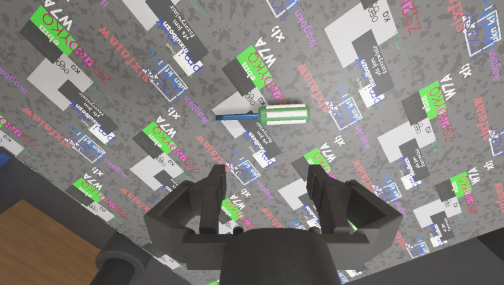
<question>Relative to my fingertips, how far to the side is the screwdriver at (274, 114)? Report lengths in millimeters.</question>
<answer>For the screwdriver at (274, 114): 15 mm to the right.</answer>
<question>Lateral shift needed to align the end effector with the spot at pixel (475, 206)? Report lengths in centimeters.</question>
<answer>It comes to 35.2 cm to the right.</answer>
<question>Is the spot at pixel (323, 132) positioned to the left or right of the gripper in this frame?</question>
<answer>Should be right.</answer>
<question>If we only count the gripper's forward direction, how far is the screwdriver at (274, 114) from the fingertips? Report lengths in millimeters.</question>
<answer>Roughly 106 mm ahead of the tips.</answer>
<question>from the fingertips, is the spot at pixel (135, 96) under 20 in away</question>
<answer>Yes</answer>
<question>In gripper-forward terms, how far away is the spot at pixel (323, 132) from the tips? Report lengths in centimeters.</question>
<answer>13.0 cm along the approach axis.</answer>
